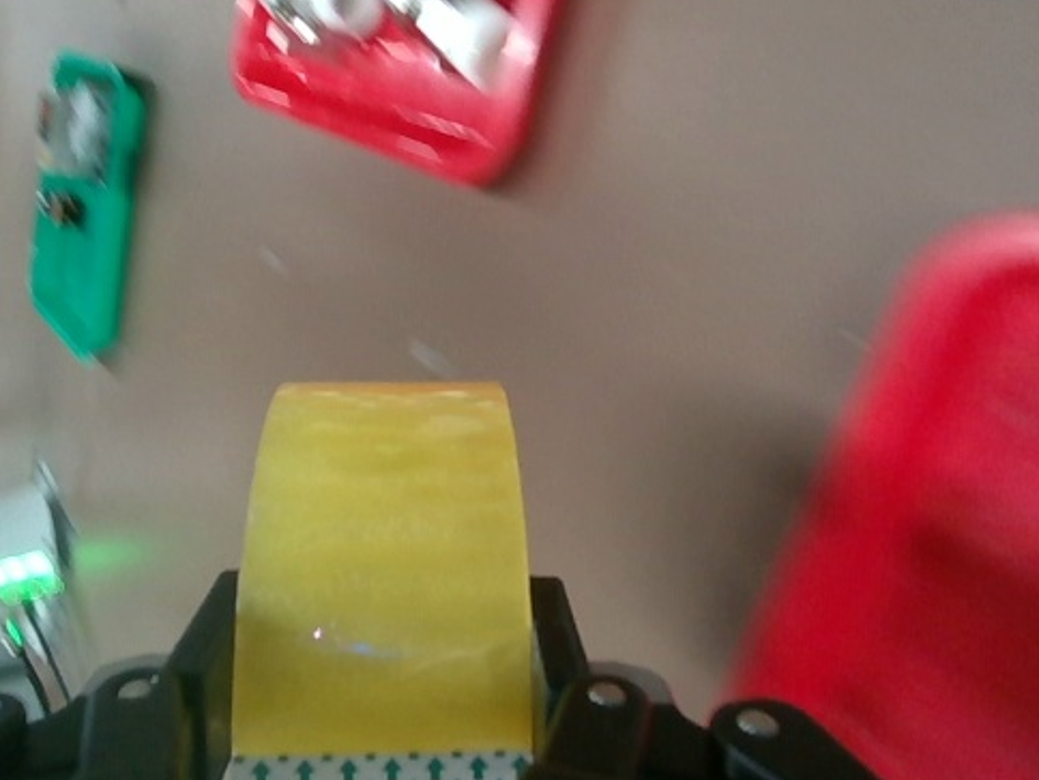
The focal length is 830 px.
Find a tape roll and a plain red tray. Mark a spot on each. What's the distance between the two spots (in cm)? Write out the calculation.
Tape roll: pixel (383, 598), depth ≈ 13.4 cm
Plain red tray: pixel (945, 619), depth ≈ 29.5 cm
Gap in the image plane ≈ 19.9 cm
Depth gap = 29.5 − 13.4 = 16.1 cm
Distance = √(gap in the image plane² + depth gap²) = √(19.9² + 16.1²) = 25.6 cm
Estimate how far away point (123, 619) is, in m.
0.923
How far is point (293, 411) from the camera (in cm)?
15.8
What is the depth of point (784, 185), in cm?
34.3
